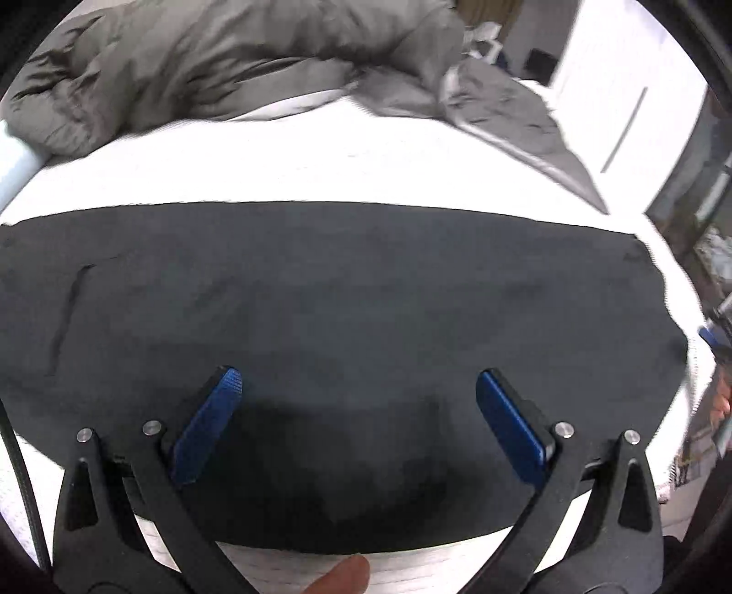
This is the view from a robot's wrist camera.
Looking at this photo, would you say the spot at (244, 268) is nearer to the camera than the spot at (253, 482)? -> no
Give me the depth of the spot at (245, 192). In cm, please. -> approximately 25.0 centimetres
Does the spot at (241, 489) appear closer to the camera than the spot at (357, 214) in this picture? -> yes
